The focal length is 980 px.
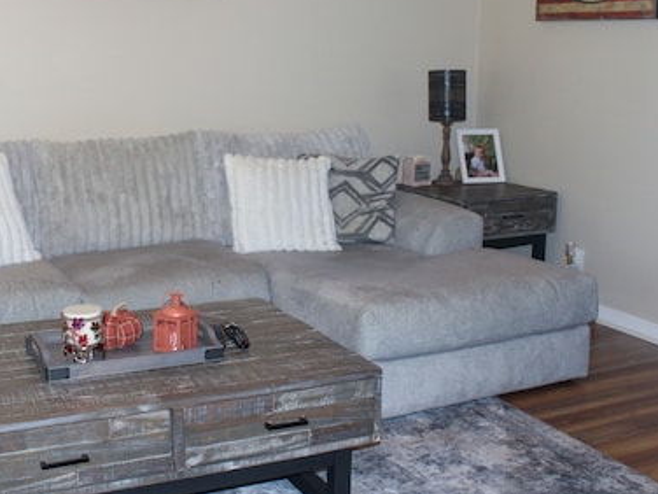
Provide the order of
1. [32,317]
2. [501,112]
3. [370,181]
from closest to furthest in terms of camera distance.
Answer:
[32,317]
[370,181]
[501,112]

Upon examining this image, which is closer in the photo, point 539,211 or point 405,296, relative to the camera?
point 405,296

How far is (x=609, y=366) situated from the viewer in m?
4.08

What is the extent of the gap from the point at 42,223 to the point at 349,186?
1304 mm

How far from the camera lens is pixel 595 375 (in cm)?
397

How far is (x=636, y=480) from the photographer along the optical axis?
3052 millimetres

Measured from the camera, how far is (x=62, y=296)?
11.1 feet

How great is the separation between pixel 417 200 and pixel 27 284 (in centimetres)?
178

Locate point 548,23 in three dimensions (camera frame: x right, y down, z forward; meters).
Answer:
(1.06, -1.09, 4.82)

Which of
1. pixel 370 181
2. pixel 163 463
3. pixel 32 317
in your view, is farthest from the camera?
pixel 370 181

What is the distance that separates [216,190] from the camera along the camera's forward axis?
167 inches

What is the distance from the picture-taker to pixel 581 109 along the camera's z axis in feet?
15.4

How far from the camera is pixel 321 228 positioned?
163 inches

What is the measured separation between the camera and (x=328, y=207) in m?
4.19

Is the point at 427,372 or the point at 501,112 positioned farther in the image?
the point at 501,112

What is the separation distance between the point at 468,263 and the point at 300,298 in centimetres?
70

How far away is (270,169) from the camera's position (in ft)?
13.7

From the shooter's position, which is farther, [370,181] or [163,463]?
[370,181]

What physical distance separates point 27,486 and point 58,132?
238 centimetres

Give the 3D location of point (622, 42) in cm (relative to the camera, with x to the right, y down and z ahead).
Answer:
(130, -91, 444)

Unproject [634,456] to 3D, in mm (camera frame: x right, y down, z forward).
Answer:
(967, 664, 3237)

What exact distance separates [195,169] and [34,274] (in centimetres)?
98

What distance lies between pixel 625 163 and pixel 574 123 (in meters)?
0.36
